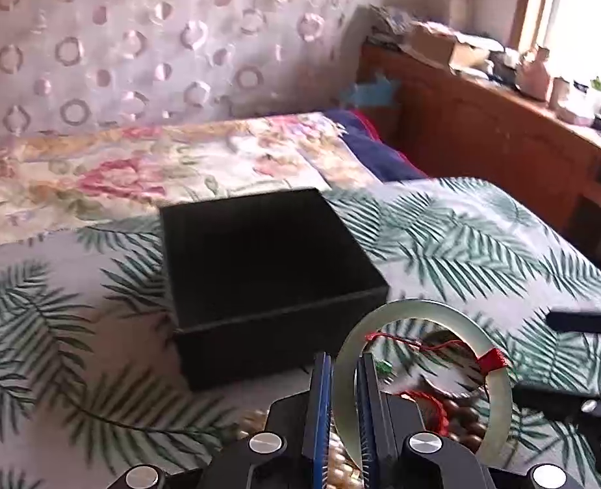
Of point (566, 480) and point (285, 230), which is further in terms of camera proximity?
point (285, 230)

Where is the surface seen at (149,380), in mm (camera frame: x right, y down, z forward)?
(-97, 84, 229)

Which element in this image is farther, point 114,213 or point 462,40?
point 462,40

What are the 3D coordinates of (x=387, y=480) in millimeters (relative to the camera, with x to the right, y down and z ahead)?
(16, 45, 65)

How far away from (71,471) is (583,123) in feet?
5.421

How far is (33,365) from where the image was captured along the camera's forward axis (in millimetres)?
224

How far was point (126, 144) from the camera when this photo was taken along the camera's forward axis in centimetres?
121.6

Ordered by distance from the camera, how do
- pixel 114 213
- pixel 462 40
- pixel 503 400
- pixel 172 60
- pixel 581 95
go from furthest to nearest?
pixel 172 60 > pixel 462 40 > pixel 581 95 > pixel 114 213 > pixel 503 400

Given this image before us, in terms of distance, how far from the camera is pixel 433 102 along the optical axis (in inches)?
66.98

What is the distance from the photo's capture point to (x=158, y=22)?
164.8 cm

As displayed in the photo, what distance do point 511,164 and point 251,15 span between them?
1.442 m

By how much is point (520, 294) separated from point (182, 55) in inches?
77.28

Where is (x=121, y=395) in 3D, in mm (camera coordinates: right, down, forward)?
(-113, 91, 218)

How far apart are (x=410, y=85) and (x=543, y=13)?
0.826 metres

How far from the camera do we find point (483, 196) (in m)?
0.469

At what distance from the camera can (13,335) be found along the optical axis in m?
0.241

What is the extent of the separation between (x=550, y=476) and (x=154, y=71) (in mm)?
2118

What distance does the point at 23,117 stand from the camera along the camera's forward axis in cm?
159.4

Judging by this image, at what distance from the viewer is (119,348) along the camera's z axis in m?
0.247

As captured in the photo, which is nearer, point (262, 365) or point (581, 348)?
point (262, 365)

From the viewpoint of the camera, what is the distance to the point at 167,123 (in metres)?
1.980

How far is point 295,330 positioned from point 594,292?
0.319 metres

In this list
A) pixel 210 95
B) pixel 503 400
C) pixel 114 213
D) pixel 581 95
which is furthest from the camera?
pixel 210 95
